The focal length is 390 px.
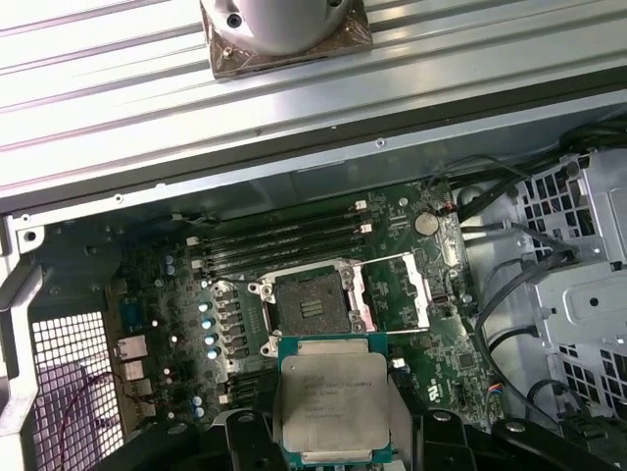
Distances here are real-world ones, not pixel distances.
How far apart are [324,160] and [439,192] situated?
7.11 inches

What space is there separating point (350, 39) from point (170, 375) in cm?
34.9

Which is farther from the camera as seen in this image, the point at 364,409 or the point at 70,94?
the point at 70,94

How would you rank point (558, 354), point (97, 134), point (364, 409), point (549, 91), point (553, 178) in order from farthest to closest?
point (97, 134) > point (558, 354) > point (553, 178) > point (549, 91) > point (364, 409)

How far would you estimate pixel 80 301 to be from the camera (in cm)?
27.7

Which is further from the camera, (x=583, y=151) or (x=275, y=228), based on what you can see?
(x=275, y=228)

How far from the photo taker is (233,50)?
37.5 centimetres

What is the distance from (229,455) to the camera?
10.1cm

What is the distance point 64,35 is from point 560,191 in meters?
0.473

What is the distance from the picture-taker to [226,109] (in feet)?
1.236

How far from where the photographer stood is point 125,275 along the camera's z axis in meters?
0.338

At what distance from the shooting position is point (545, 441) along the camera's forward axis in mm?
100

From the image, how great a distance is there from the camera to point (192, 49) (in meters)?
0.383

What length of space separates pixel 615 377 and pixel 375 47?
1.124 feet

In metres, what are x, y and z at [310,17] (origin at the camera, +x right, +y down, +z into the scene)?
(-0.001, -0.193, 0.335)

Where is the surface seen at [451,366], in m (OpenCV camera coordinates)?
(0.121, 0.109, 0.334)

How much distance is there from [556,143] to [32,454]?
0.422 meters

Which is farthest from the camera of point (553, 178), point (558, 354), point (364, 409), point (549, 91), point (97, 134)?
point (97, 134)

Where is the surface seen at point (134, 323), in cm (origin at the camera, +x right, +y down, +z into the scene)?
(-15.2, 7.2, 33.3)

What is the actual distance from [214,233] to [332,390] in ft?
0.728

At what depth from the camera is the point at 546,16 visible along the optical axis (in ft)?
1.197

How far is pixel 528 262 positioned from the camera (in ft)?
1.143
